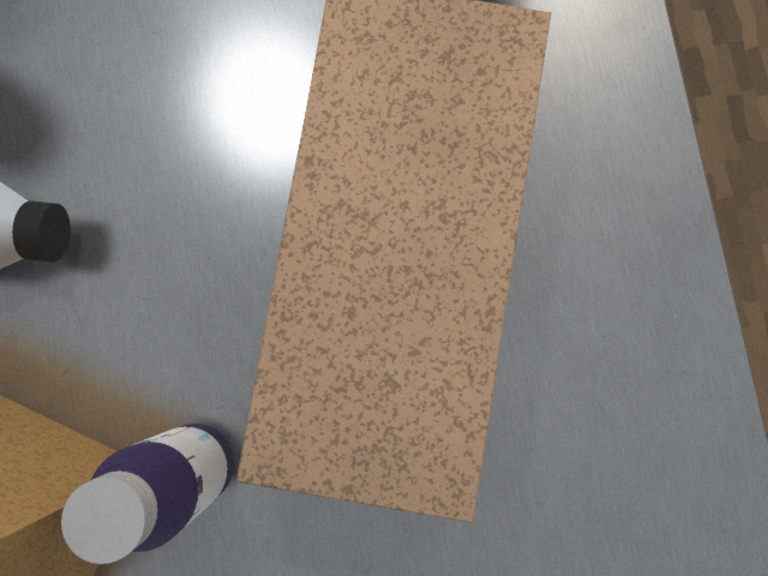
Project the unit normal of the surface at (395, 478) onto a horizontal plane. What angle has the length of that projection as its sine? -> 0 deg
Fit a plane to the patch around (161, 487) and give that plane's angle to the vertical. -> 21 deg
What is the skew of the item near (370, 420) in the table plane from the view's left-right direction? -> 80 deg
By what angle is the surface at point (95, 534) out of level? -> 0 deg
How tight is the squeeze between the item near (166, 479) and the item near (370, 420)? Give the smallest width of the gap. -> 0.6 inches
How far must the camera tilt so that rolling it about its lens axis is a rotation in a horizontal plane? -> 5 deg
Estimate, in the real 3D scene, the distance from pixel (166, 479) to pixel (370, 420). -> 3.4 inches
